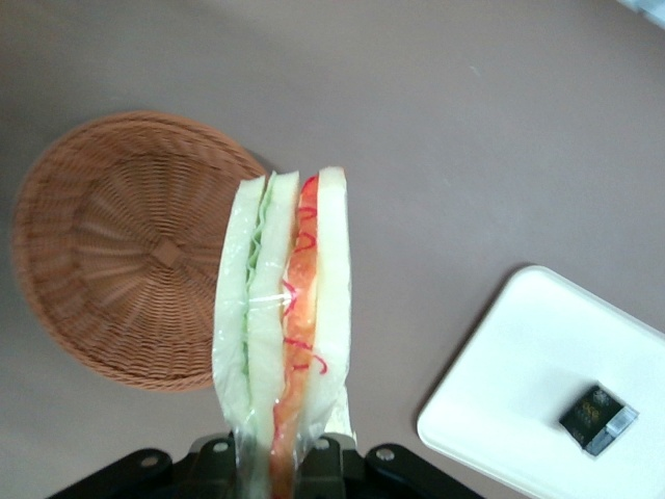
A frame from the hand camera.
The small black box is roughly 7 centimeters across.
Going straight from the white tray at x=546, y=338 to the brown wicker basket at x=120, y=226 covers 51 centimeters.
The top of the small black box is 4 centimeters above the table.
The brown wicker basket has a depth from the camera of 44 centimeters.
